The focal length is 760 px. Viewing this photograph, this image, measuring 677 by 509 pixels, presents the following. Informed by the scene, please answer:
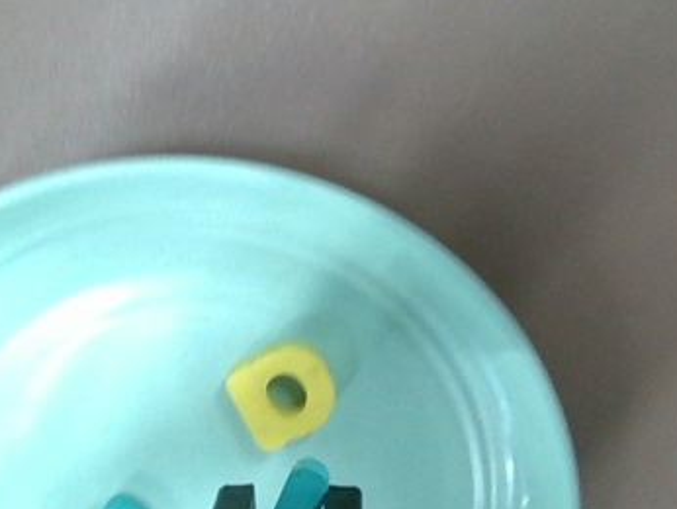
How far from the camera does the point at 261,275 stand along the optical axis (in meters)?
0.193

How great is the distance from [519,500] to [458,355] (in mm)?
43

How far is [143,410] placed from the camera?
20.0 cm

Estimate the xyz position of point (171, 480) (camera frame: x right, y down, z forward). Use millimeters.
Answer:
(-45, 60, 203)

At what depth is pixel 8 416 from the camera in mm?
197

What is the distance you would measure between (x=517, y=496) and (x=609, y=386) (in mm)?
42

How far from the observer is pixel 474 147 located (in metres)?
0.200

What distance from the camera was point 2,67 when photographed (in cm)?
18.7

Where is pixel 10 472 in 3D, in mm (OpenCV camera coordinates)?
(-86, 58, 199)

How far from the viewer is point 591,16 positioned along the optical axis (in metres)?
0.196

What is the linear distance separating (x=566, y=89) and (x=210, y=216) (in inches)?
3.88

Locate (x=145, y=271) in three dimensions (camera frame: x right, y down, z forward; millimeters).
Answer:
(-49, 4, 191)

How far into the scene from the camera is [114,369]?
0.197m

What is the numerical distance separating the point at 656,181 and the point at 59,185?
0.153 metres

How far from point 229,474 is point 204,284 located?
0.053 meters

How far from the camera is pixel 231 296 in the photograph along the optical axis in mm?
195

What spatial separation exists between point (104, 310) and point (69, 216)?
0.094 ft

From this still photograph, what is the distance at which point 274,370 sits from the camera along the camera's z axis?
0.643 feet
